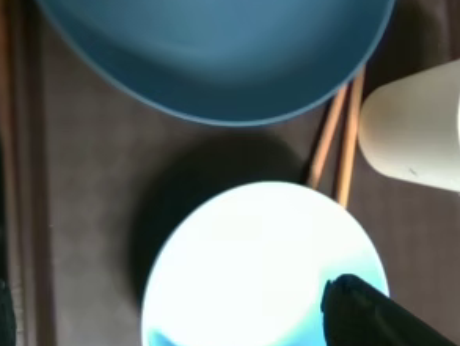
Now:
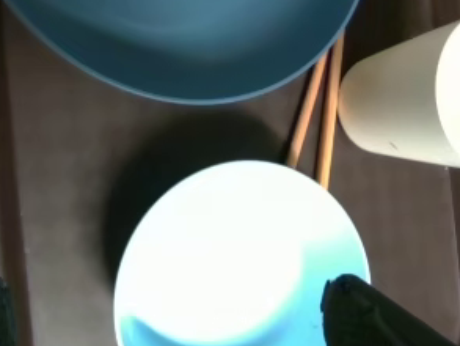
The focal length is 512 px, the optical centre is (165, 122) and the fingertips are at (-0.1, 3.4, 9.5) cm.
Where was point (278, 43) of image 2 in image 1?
[303, 68]
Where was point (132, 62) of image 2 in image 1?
[165, 82]
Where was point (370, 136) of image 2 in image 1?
[389, 161]
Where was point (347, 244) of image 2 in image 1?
[367, 265]
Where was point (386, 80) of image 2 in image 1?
[408, 108]
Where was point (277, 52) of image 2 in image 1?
[302, 77]
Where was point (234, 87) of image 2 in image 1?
[260, 109]
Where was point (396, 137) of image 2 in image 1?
[415, 163]
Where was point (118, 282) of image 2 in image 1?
[148, 297]
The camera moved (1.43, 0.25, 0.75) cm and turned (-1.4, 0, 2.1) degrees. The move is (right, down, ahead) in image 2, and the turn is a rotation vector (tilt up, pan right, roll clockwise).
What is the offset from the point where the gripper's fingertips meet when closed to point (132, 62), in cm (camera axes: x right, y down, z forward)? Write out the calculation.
In image 1: (165, 82)
Lens distortion: small
Corrected for the turn = (165, 82) rotated by (1.4, 0, -2.1) degrees = (163, 69)
Disparity in x = 163 - 132 = 31 px
Pixels from centre = 163 - 165 = -2 px
Depth = (focal length * move right - pixels from centre * move ahead) / disparity = (512 * 1.43 - (-2) * 0.75) / 31 = (732.16 - (-1.5)) / 31 = 733.66 / 31 = 23.7 cm
Right of the camera = (x - centre x) * depth / focal length = (132 - 165) * 23.7 / 512 = -1.5 cm
Down from the camera = (y - centre y) * depth / focal length = (62 - 122) * 23.7 / 512 = -2.8 cm
From the fingertips = (right, down, depth) - fingertips = (-1.5, -2.8, 23.7) - (-0.1, 3.4, 9.5) = (-1.4, -6.2, 14.2) cm
Between the fingers? no
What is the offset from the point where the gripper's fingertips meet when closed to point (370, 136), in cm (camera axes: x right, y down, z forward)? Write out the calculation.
In image 1: (389, 161)
Lens distortion: small
Corrected for the turn = (389, 161) rotated by (1.4, 0, -2.1) degrees = (390, 140)
Disparity in x = 390 - 370 = 20 px
Pixels from centre = 390 - 165 = 225 px
Depth = (focal length * move right - pixels from centre * move ahead) / disparity = (512 * 1.43 - 225 * 0.75) / 20 = (732.16 - 168.75) / 20 = 563.41 / 20 = 28.2 cm
Right of the camera = (x - centre x) * depth / focal length = (370 - 165) * 28.2 / 512 = 11.3 cm
Down from the camera = (y - centre y) * depth / focal length = (136 - 122) * 28.2 / 512 = 0.8 cm
From the fingertips = (right, down, depth) - fingertips = (11.3, 0.8, 28.2) - (-0.1, 3.4, 9.5) = (11.4, -2.6, 18.7) cm
Between the fingers? no
